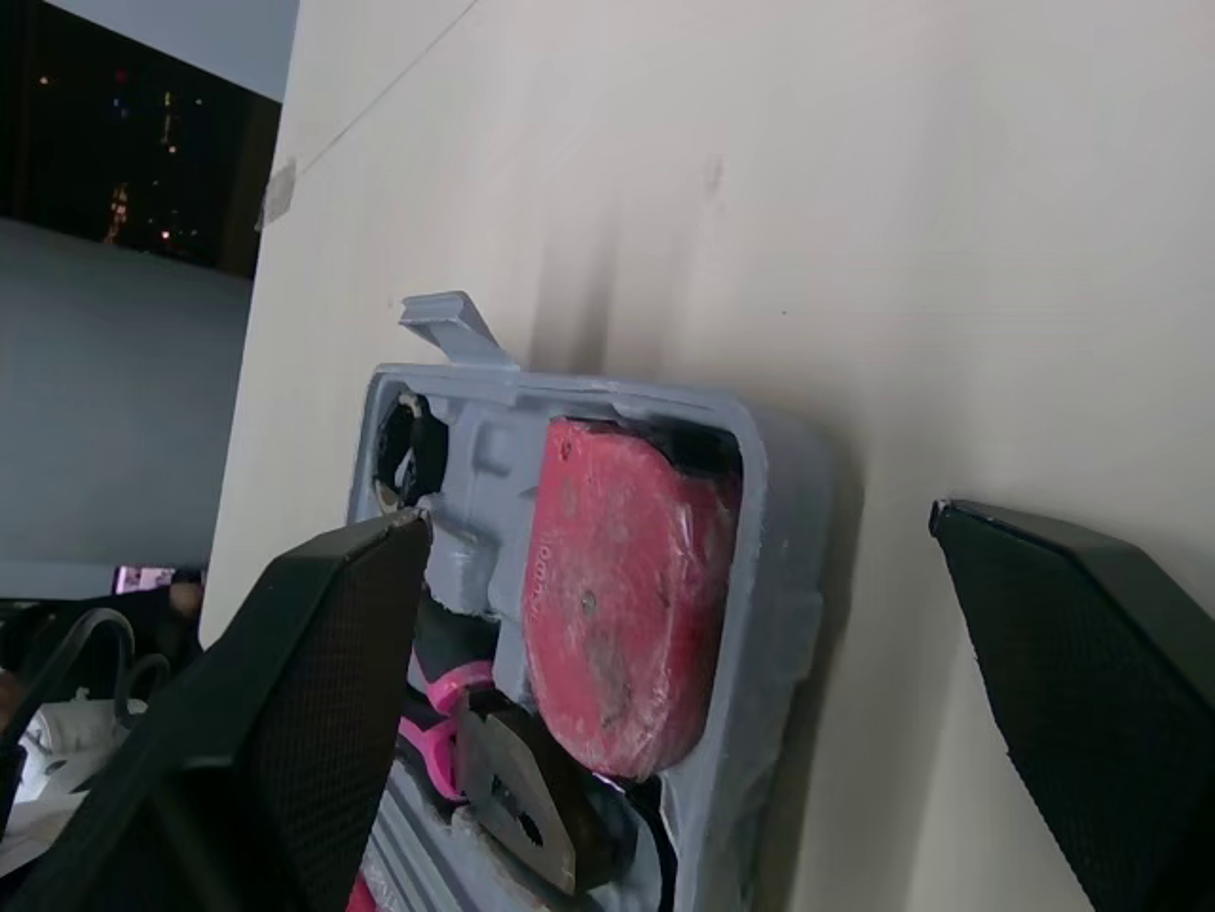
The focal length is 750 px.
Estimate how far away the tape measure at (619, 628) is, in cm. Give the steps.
Physical size ≈ 5.4 cm
Edges: (598, 770), (647, 443)
Size in the image = √((647 - 598)² + (770 - 443)²) = 331 px
Depth = focal length × physical size / size in the image = 750 × 5.4 / 331 = 12.2 cm
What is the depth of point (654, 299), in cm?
15.9
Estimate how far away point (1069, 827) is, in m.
0.07
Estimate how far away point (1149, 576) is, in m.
0.07
